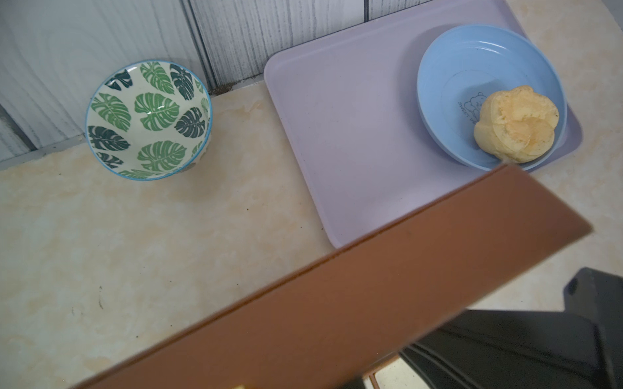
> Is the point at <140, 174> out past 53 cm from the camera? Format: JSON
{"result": false}
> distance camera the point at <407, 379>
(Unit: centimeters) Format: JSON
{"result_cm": 19.6}
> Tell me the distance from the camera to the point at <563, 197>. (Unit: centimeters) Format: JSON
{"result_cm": 28.1}
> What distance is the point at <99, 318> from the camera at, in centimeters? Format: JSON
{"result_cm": 24.1}
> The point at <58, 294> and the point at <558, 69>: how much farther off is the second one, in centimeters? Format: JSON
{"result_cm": 8.1}
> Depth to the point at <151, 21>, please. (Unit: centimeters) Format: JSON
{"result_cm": 22.5}
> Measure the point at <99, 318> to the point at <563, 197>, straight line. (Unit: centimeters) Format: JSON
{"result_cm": 57.6}
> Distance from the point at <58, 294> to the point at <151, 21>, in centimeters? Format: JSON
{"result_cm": 28.0}
